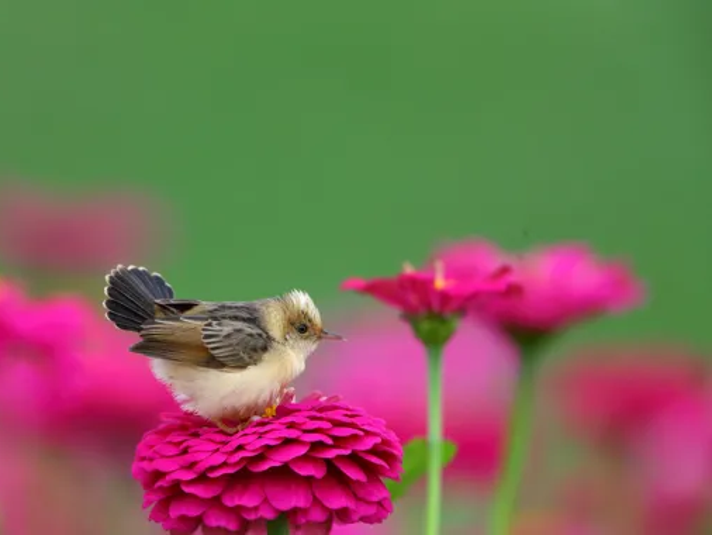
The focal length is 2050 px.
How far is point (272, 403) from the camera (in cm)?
73.6
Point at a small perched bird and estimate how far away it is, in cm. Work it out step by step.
Location: (217, 342)
Edges: (104, 306), (301, 370)
Span in pixels = sqrt((301 - 104)**2 + (370 - 306)**2) = 207 px
Physical span ~ 7.5 cm
Distance = focal length * physical span / span in pixels = 2050 * 7.5 / 207 = 74.3 cm
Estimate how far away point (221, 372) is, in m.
0.73
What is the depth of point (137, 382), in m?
1.05
